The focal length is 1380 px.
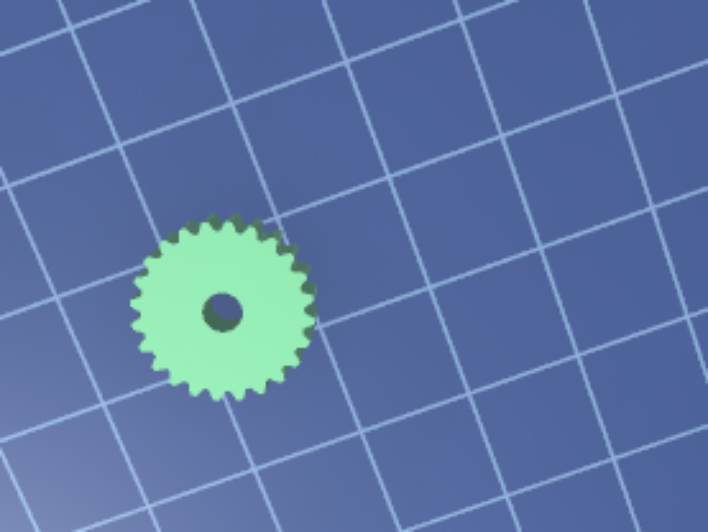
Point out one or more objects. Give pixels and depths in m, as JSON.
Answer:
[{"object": "gear", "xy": [210, 336], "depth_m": 0.283}]

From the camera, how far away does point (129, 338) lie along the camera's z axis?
0.30 meters

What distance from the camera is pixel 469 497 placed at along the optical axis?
29.9 cm

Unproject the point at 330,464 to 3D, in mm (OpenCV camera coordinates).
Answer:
(-5, 43, 299)

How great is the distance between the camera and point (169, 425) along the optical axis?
0.30 m

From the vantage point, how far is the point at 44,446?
301mm

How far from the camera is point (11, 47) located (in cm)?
28.7

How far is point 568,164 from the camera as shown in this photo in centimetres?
28.5

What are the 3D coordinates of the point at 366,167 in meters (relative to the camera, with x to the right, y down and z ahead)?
(0.003, -0.020, 0.288)

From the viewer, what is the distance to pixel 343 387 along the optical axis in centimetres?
29.6

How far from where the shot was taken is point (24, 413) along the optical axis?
0.985 feet
